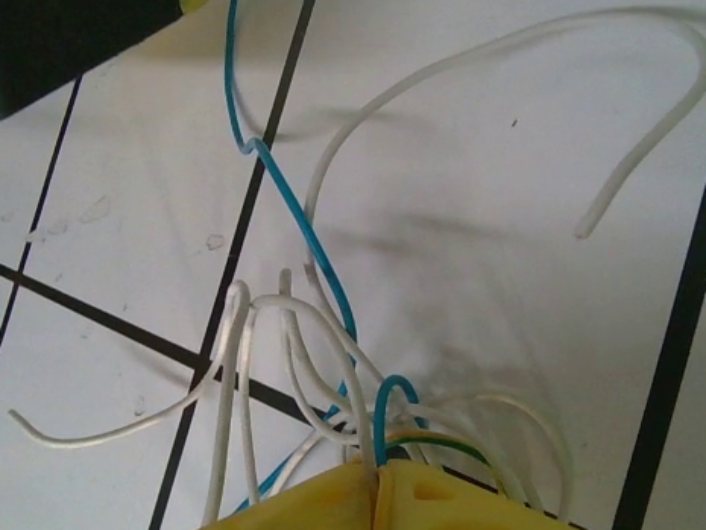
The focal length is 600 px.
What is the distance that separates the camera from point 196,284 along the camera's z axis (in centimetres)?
15.5

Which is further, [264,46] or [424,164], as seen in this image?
[264,46]

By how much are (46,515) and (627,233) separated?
0.564ft

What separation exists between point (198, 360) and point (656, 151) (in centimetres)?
11.1

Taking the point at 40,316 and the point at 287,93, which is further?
the point at 40,316

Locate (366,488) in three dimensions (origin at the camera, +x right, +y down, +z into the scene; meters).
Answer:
(0.002, 0.030, 0.080)

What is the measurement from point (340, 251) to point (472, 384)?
0.042 metres

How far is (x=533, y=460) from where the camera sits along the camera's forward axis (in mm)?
99

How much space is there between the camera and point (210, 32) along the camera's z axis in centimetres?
17.3

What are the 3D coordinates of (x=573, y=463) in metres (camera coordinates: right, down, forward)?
(0.036, 0.032, 0.096)

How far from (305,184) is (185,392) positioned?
60 millimetres

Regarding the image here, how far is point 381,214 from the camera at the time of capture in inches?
5.00

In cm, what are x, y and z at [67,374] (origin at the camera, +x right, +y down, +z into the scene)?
(-8.6, 3.3, 18.0)

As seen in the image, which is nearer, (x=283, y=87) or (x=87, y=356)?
(x=283, y=87)

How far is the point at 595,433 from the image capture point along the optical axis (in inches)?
3.74

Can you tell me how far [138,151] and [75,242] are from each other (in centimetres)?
3.8

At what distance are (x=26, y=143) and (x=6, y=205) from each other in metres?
0.024

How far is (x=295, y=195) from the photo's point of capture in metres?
0.142

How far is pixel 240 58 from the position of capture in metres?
0.163

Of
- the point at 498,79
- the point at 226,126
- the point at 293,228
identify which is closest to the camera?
the point at 498,79

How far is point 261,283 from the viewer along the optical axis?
0.143 m

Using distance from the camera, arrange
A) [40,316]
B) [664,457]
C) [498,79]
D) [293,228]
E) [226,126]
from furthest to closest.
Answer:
[40,316] > [226,126] > [293,228] > [498,79] > [664,457]

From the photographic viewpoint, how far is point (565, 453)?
97 millimetres
